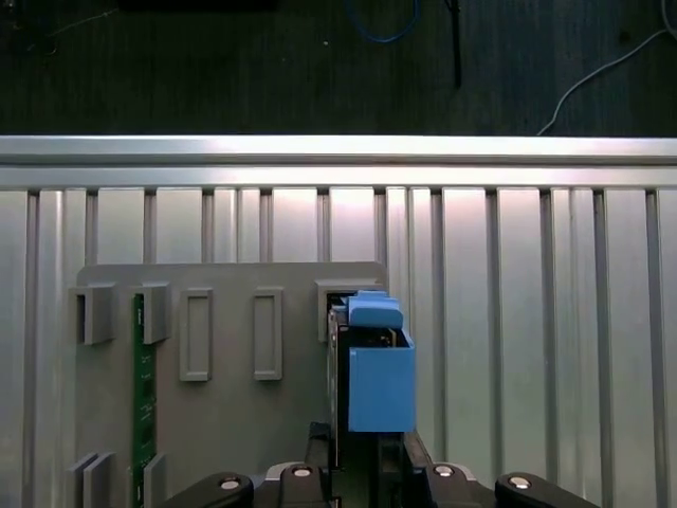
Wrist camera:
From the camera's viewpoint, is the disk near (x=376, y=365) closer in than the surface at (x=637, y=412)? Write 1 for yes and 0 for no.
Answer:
1
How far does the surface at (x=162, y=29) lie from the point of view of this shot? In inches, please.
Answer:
about 43.6 in
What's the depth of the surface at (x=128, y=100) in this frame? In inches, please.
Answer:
about 43.3 in
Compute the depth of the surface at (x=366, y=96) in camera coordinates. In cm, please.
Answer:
about 112.8 cm
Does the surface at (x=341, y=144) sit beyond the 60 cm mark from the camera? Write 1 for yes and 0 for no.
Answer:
0
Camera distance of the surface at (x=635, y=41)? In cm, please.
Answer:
about 118.5 cm
